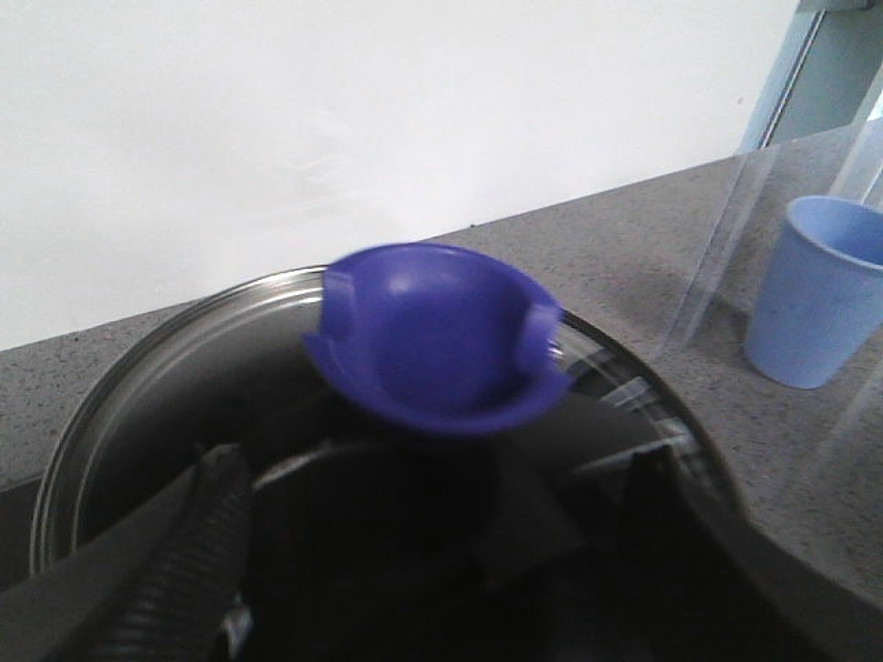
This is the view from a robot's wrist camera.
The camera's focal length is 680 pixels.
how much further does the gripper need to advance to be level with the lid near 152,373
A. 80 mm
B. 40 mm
A.
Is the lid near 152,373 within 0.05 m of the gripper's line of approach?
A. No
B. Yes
A.
